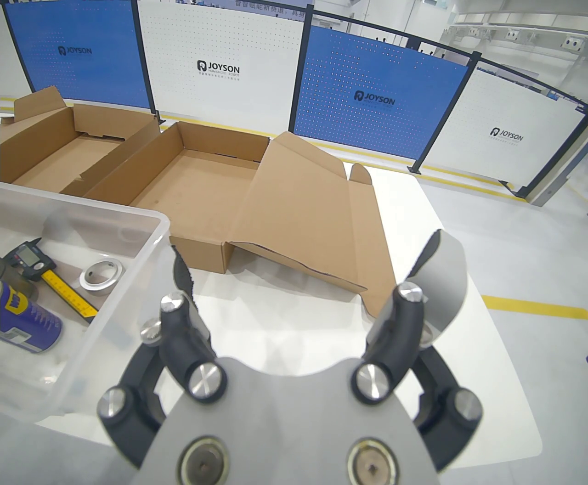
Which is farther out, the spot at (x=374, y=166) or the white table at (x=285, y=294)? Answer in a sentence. The spot at (x=374, y=166) lies farther out.
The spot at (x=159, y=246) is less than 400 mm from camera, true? yes
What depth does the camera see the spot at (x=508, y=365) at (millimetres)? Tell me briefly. Around 281 mm.
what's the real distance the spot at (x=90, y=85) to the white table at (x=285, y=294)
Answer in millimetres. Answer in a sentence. The distance is about 3344 mm.
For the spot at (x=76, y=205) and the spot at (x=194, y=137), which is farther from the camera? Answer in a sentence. It's the spot at (x=194, y=137).
